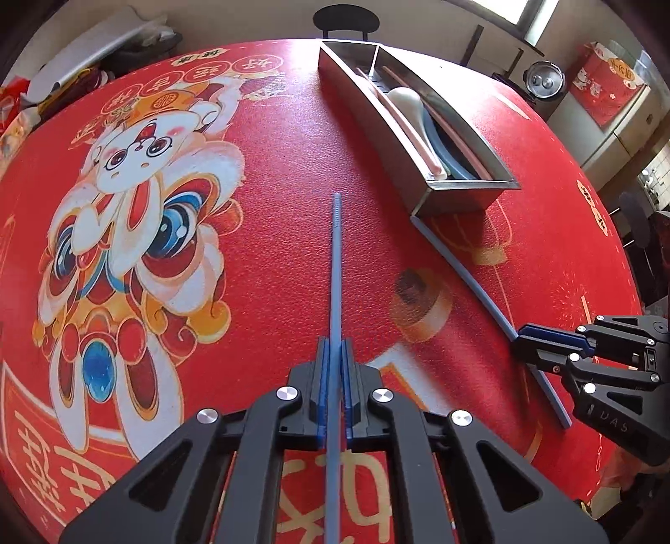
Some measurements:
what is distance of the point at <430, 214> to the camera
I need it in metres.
0.172m

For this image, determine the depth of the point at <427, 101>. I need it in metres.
0.209m

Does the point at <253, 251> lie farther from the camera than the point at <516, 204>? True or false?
False

